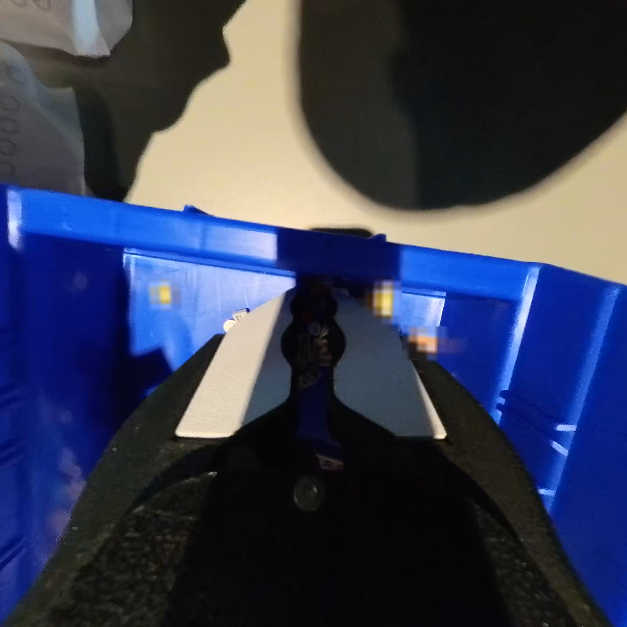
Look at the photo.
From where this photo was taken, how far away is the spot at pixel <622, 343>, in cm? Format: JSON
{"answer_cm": 7.3}
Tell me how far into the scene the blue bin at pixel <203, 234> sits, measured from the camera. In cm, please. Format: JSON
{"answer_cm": 10.0}
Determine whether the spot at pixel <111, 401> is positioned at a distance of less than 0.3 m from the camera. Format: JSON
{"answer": true}
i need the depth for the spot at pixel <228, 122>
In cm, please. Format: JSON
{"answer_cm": 13.9}
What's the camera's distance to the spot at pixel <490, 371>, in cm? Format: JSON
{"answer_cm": 11.2}
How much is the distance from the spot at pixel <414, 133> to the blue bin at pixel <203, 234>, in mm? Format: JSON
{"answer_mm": 123}
